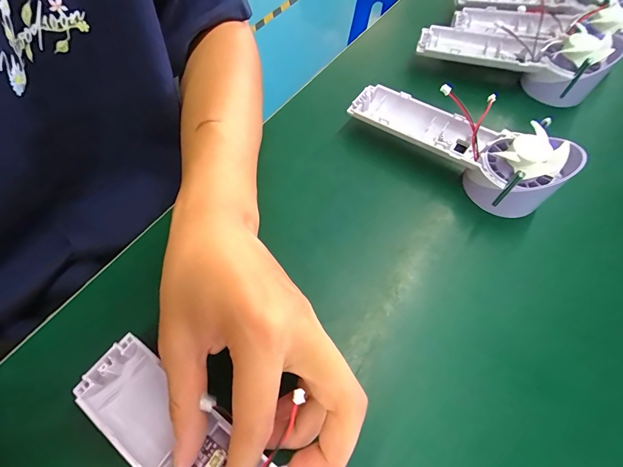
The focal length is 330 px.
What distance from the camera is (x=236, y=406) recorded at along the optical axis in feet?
0.47

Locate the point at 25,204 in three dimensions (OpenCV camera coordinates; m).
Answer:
(-0.210, -0.021, 0.240)

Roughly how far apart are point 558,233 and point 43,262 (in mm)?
442

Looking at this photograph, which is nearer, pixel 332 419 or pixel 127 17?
pixel 332 419

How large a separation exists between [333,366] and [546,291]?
0.31 metres

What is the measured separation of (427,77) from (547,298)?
11.16 inches

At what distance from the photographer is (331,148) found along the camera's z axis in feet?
1.05

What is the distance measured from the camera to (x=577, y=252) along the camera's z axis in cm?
31.5

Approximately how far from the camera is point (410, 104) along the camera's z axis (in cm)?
29.3

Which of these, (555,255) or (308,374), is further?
(555,255)

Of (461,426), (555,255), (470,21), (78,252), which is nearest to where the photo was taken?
(78,252)

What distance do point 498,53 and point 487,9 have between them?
66mm

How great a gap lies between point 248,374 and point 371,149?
0.23m

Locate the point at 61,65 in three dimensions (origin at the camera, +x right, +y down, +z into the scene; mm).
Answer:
(-170, -114, 223)

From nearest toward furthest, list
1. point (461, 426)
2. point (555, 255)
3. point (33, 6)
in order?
point (33, 6) < point (555, 255) < point (461, 426)

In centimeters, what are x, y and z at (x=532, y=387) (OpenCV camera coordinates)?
(27.4, 19.1, 40.6)

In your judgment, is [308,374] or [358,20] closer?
[308,374]

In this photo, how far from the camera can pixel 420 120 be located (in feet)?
0.95

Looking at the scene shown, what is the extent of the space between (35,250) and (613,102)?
1.942 feet

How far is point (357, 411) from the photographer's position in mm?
147

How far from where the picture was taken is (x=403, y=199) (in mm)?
297

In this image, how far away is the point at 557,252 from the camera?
314mm

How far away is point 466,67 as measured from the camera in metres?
0.36
